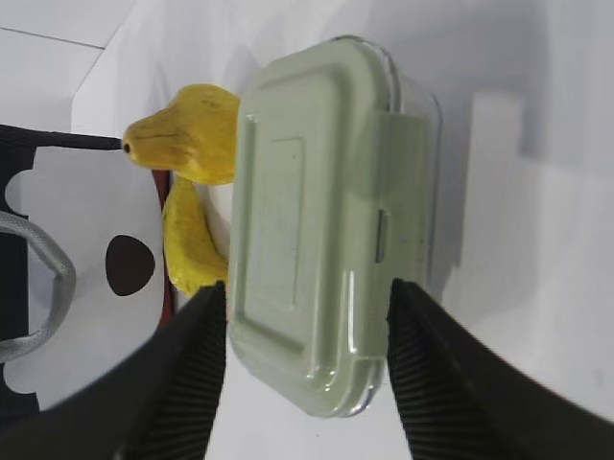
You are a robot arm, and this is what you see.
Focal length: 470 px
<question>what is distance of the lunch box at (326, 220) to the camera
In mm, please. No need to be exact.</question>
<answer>Approximately 169 millimeters.</answer>
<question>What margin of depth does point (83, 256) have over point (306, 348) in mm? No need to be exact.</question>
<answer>Approximately 225 millimeters.</answer>
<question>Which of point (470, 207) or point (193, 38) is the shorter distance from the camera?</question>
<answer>Point (470, 207).</answer>
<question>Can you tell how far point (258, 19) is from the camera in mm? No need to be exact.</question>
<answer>Approximately 334 millimeters.</answer>
